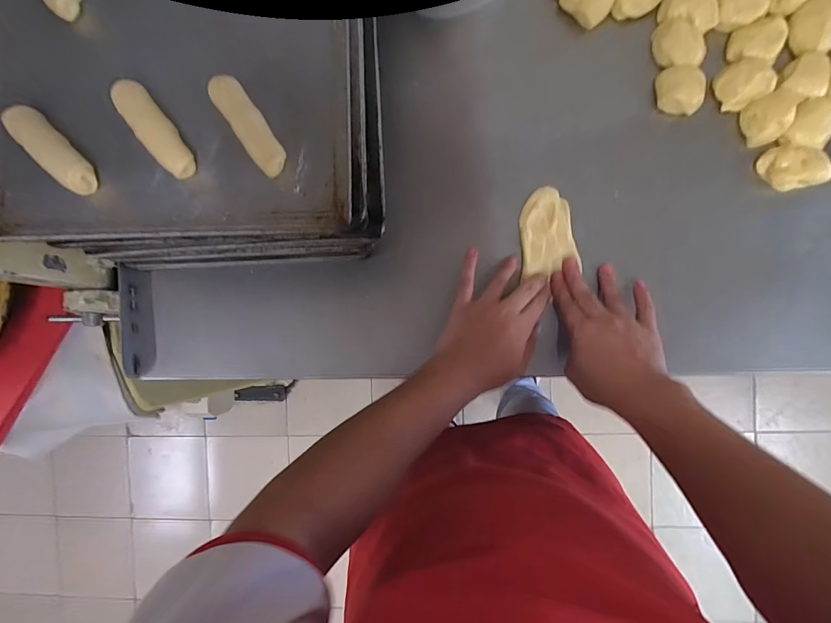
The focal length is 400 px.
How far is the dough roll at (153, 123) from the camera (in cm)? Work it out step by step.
Opposite edges: (116, 81), (191, 177)
True size ≈ 10.4 cm
Size in pixels = √((191 - 116)² + (177 - 81)²) = 122 px
Distance from the camera = focal length × true size / size in pixels = 400 × 10.4 / 122 = 34.1 cm
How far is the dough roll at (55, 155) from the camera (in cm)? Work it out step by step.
Opposite edges: (8, 107), (93, 194)
True size ≈ 10.6 cm
Size in pixels = √((93 - 8)² + (194 - 107)²) = 122 px
Distance from the camera = focal length × true size / size in pixels = 400 × 10.6 / 122 = 34.8 cm
